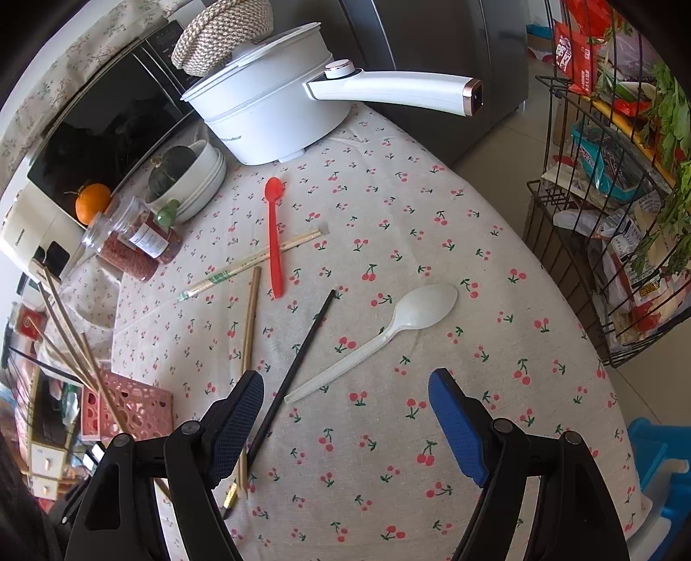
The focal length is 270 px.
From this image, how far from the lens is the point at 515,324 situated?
167mm

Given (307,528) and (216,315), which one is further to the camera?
(216,315)

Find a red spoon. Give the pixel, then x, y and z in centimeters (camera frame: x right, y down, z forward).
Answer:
(274, 241), at (-7.9, -6.7, 27.4)

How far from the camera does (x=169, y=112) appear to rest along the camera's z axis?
0.354 meters

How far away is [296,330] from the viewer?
231 millimetres

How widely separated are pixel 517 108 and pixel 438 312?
1044mm

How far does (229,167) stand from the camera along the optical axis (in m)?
0.411

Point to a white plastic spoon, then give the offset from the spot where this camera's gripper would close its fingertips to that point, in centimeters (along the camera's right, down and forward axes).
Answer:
(380, 337), offset (2.4, -1.1, 7.0)

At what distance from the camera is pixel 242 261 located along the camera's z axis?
0.929ft

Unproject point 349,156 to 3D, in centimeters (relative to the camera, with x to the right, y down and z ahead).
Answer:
(0.2, -19.2, 31.0)

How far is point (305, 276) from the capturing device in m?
0.251

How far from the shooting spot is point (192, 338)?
10.69 inches

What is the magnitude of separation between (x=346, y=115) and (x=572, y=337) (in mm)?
402

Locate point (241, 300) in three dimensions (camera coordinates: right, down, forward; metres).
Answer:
(-0.113, -0.003, 0.268)

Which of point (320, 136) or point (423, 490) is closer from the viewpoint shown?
point (423, 490)

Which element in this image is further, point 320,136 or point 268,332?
point 320,136

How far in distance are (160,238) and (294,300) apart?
26.1 cm

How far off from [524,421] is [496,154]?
772 millimetres

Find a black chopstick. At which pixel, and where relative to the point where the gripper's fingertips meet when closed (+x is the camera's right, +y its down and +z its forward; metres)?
[296,362], offset (-0.043, 0.012, 0.085)

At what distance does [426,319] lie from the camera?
0.185m
